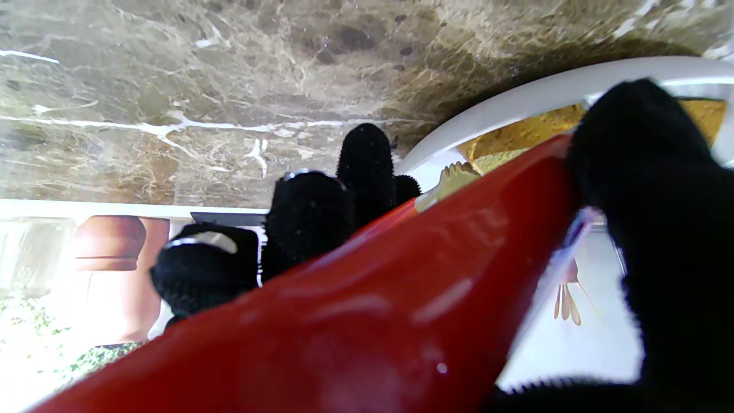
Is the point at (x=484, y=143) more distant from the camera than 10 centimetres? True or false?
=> true
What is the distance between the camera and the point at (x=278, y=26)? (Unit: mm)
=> The depth is 144 millimetres.
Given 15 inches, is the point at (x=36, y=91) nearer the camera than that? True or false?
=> true
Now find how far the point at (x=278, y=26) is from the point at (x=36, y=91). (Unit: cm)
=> Around 15.3 centimetres.
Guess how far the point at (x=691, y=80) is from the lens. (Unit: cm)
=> Depth: 14.4 centimetres.
